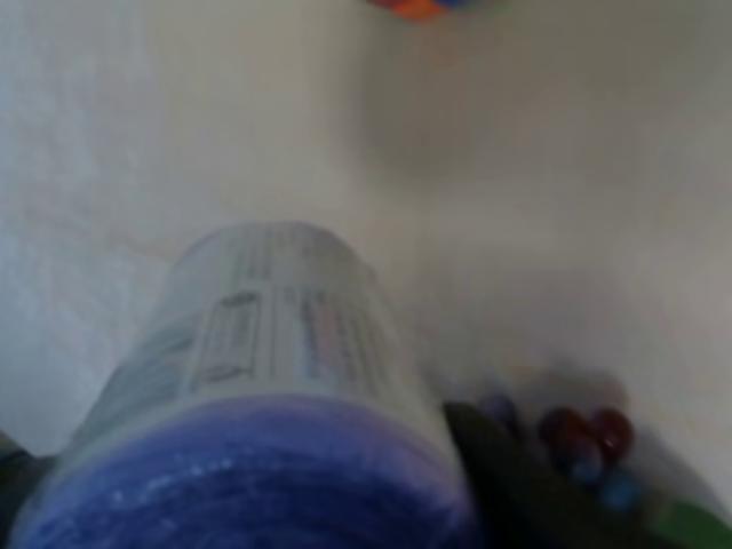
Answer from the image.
Along the viewing direction, how far away is point (535, 80)? Answer in cm. No need to be exact. Use a full sentence.
The distance between the lens and point (535, 80) is 28 cm.

Along the viewing direction, how far away is point (574, 272)? Answer in cm. No need to be exact. Use a full sentence.
The distance between the lens and point (574, 272) is 29 cm.

Along the viewing direction, how far away is point (363, 30)? Answer in cm. No need to be exact. Use a full sentence.
The distance between the lens and point (363, 30) is 33 cm.

Along the viewing direction, how far away is point (426, 100)? Answer in cm. No need to be exact. Use a full sentence.
The distance between the lens and point (426, 100) is 32 cm.

Along the viewing direction, how far away is point (508, 64)? Answer in cm. No need to be exact. Use a full sentence.
The distance between the lens and point (508, 64) is 29 cm.

Along the viewing direction, how far away is point (443, 32)? Answer in cm. No need to be exact. Use a full sentence.
The distance between the lens and point (443, 32) is 30 cm.

please estimate depth for point (519, 57)
Answer in cm. No need to be exact. Use a full sentence.
The picture puts point (519, 57) at a depth of 28 cm.

